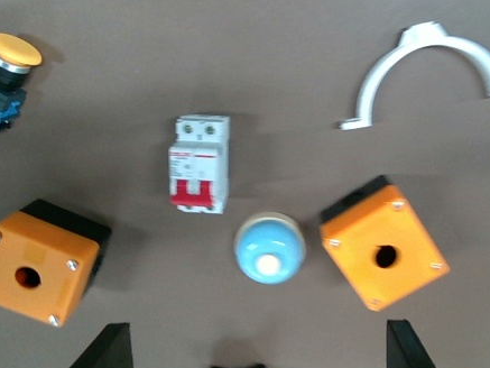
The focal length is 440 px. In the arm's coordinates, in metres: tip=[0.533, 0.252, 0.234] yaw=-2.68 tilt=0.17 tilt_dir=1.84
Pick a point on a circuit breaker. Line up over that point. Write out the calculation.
Circuit breaker: at (199, 152)
Spot straight below the gripper: (281, 164)
Offset right in the picture ≈ -0.059 m
Offset up in the picture ≈ 0.027 m
Picture right, in the arm's axes = (cos(yaw), sin(yaw)) = (cos(-2.68), sin(-2.68)) = (-0.895, -0.445)
Picture up, in the arm's axes = (-sin(yaw), cos(yaw)) = (0.445, -0.895)
Move = offset right × picture right + offset up × picture up = -0.059 × (-0.895, -0.445) + 0.027 × (0.445, -0.895) = (0.065, 0.002) m
New position = tip + move = (0.533, 0.252) + (0.065, 0.002) = (0.598, 0.254) m
Distance to move = √(0.065² + 0.002²) = 0.065 m
Already lined up (within 0.02 m)? 0.065 ≥ 0.02, so no
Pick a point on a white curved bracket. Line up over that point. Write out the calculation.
White curved bracket: at (423, 35)
Spot straight below the gripper: (281, 164)
Offset right in the picture ≈ 0.115 m
Offset up in the picture ≈ 0.110 m
Picture right, in the arm's axes = (cos(yaw), sin(yaw)) = (cos(-2.68), sin(-2.68)) = (-0.895, -0.445)
Picture up, in the arm's axes = (-sin(yaw), cos(yaw)) = (0.445, -0.895)
Move = offset right × picture right + offset up × picture up = 0.115 × (-0.895, -0.445) + 0.110 × (0.445, -0.895) = (-0.054, -0.150) m
New position = tip + move = (0.533, 0.252) + (-0.054, -0.150) = (0.479, 0.102) m
Distance to move = √((-0.054)² + (-0.150)²) = 0.159 m
Already lined up (within 0.02 m)? 0.159 ≥ 0.02, so no
